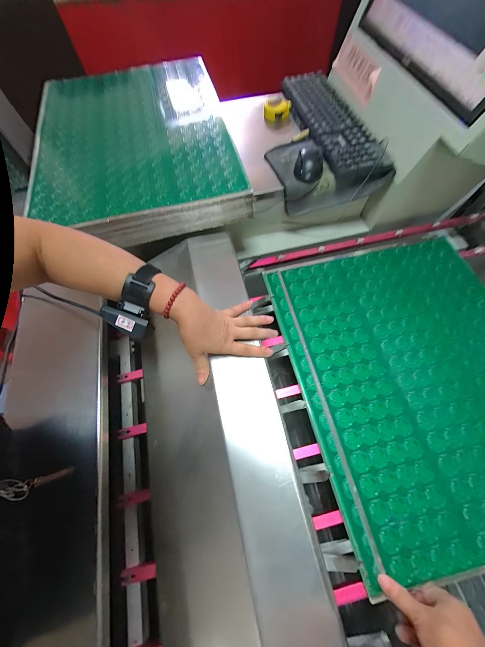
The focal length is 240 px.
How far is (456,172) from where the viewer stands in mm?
475

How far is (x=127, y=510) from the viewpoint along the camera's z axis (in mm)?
384

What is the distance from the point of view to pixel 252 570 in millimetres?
285

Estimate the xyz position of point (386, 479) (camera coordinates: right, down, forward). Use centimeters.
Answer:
(22.4, 24.4, 37.6)

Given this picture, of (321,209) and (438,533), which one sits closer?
(438,533)

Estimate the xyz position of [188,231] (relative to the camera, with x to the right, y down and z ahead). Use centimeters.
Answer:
(-11.0, -18.7, 48.6)

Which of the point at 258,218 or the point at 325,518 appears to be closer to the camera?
the point at 325,518

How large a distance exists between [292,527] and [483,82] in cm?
73.2

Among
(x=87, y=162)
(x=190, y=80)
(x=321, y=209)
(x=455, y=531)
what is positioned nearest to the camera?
(x=455, y=531)

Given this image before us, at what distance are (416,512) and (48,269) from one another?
613 mm

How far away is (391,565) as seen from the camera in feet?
1.100

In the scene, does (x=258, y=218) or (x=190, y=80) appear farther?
(x=190, y=80)

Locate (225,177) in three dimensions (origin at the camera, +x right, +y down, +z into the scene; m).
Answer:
(-0.033, -0.275, 0.454)

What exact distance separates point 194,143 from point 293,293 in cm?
36.9

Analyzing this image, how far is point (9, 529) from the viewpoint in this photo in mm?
192

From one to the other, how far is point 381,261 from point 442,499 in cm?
44.2

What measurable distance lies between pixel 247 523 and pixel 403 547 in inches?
9.33

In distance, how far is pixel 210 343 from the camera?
13.73 inches

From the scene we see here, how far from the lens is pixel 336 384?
1.431 ft

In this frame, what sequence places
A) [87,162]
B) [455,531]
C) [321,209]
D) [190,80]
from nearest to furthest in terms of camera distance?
[455,531], [87,162], [321,209], [190,80]

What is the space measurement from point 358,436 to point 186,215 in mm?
494

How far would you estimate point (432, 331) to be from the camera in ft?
1.548

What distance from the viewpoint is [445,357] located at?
448 mm
